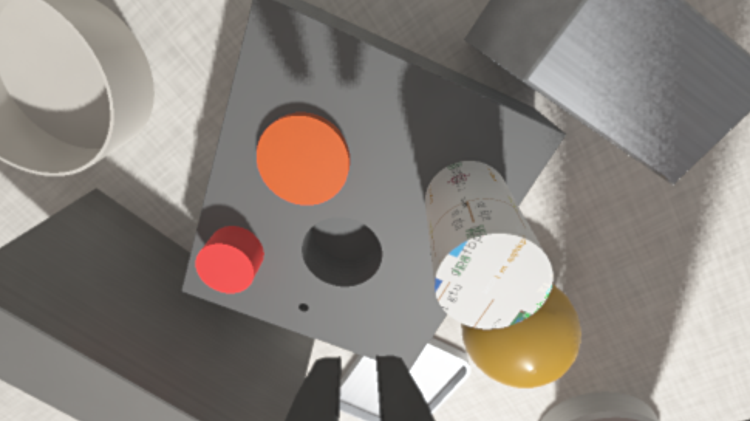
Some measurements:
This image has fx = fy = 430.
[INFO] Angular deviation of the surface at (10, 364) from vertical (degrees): 90
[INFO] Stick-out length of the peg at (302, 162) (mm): 6
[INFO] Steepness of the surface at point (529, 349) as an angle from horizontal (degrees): 23
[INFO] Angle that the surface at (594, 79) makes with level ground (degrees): 0
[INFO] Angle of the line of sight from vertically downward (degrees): 26
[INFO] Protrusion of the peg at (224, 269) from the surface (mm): 18
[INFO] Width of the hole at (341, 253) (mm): 41
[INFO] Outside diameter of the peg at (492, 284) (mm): 38
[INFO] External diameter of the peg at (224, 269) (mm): 28
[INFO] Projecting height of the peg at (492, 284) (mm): 68
